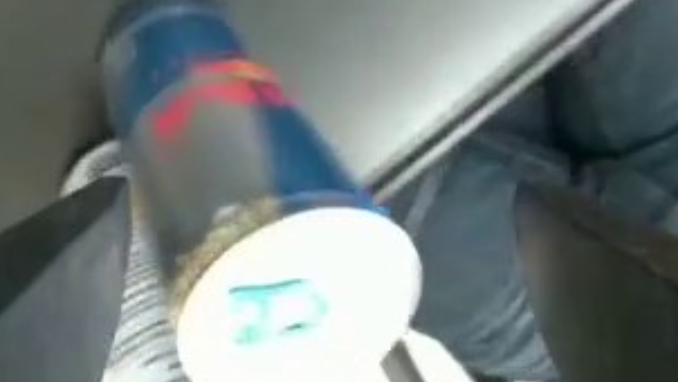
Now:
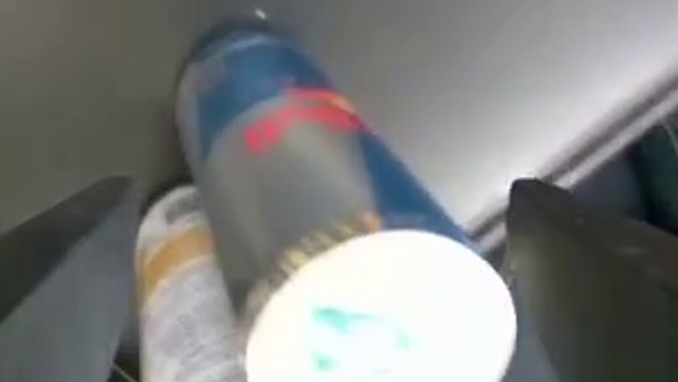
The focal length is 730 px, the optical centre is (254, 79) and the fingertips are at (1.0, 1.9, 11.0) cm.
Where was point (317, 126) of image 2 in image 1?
[238, 103]
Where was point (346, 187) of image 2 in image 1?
[267, 165]
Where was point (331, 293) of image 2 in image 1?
[256, 264]
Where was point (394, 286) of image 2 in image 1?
[314, 256]
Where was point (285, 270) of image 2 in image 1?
[213, 249]
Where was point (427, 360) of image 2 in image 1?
[344, 319]
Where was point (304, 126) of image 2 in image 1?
[226, 104]
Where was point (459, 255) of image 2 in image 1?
[371, 222]
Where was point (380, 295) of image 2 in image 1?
[302, 264]
